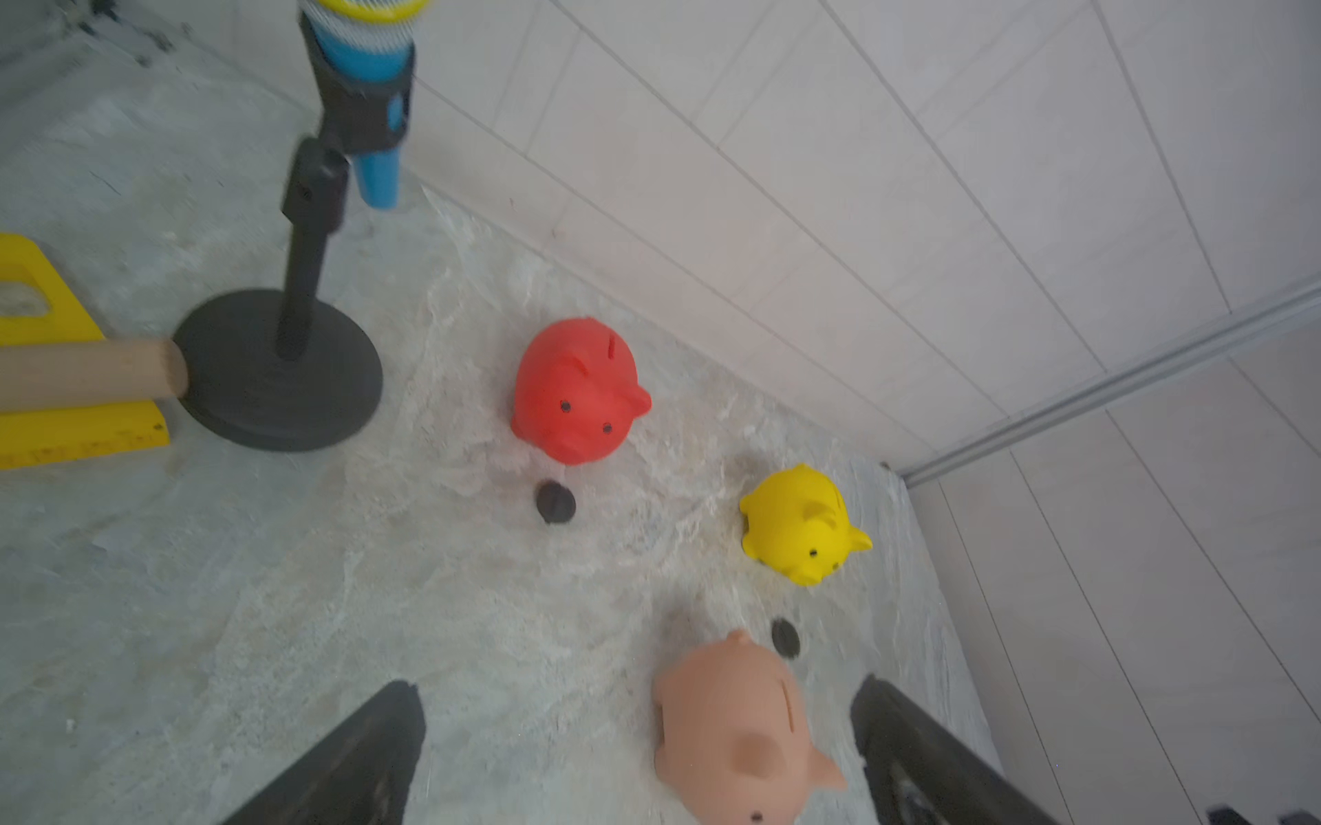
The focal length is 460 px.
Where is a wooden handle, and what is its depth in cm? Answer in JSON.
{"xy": [135, 368], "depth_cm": 22.8}
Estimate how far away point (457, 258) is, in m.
0.44
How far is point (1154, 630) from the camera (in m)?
0.60
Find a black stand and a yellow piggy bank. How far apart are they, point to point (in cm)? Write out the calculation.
Black stand: at (282, 359), depth ≈ 28.9 cm
Yellow piggy bank: at (800, 537), depth ≈ 45.9 cm
Offset across the image ≈ 40.9 cm
Depth offset = 45.9 - 28.9 = 17.0 cm
Distance = √(offset across the image² + depth offset²) = √(40.9² + 17.0²) = 44.3 cm
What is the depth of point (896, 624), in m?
0.62
